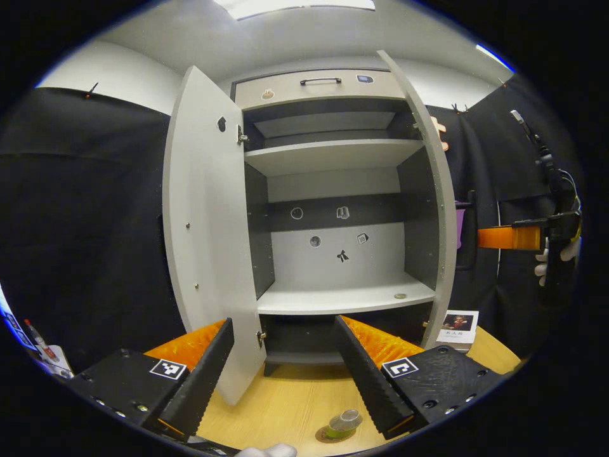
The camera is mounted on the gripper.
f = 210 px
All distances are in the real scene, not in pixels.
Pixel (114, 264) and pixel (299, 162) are 33.4 inches apart.
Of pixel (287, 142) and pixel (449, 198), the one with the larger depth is pixel (287, 142).
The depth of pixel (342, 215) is 26.6 inches.
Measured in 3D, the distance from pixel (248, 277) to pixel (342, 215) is 15.6 inches.
